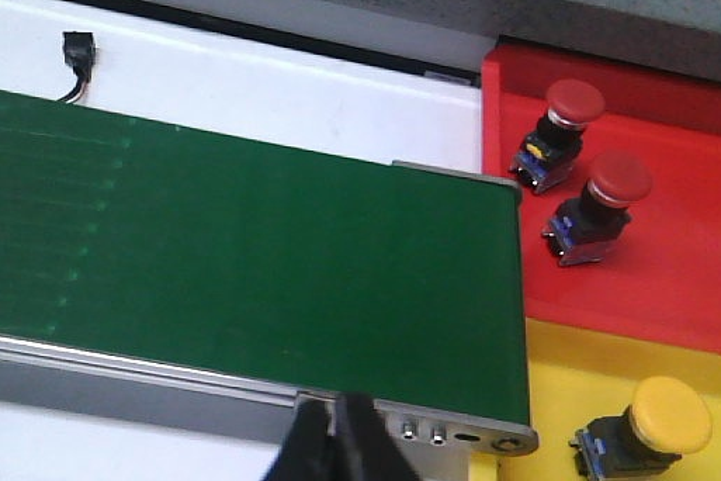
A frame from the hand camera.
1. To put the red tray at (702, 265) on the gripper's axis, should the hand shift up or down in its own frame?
down
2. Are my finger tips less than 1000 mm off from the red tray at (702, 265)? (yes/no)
yes
